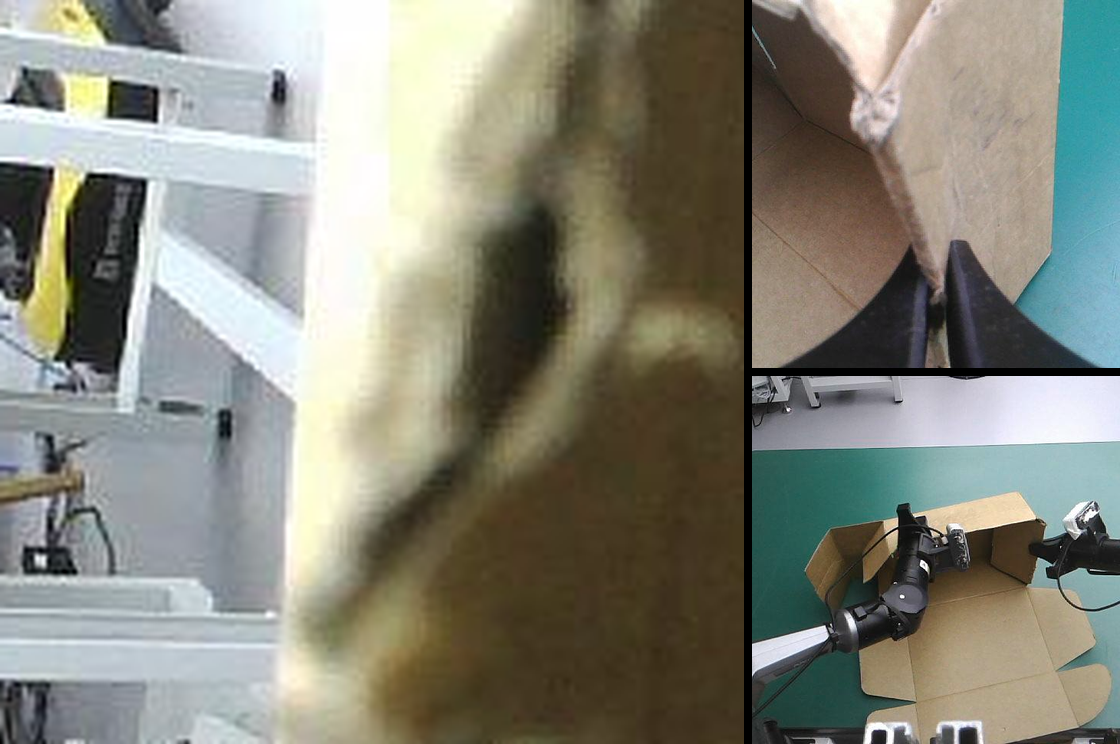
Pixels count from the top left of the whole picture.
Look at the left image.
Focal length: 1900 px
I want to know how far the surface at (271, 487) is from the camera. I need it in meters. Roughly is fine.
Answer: 2.64 m
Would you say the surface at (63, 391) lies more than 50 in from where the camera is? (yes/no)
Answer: Yes
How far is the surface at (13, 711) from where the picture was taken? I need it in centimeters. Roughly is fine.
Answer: 350 cm
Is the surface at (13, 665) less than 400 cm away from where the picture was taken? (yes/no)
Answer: Yes
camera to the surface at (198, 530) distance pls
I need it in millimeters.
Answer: 2898 mm
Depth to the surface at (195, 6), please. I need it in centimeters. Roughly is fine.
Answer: 314 cm
